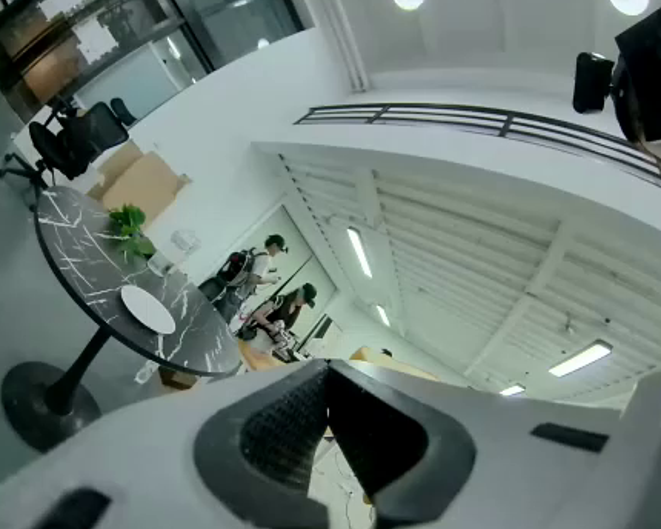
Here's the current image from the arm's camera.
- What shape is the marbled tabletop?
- Round
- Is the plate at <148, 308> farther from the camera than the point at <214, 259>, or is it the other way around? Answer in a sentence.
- When the plate at <148, 308> and the point at <214, 259> are compared by camera distance, the farther is the point at <214, 259>.
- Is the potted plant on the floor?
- No, it's on the table
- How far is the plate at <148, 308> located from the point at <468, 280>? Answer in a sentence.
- The segment joining the plate at <148, 308> and the point at <468, 280> has a length of 3.17 m.
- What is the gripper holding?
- Nothing
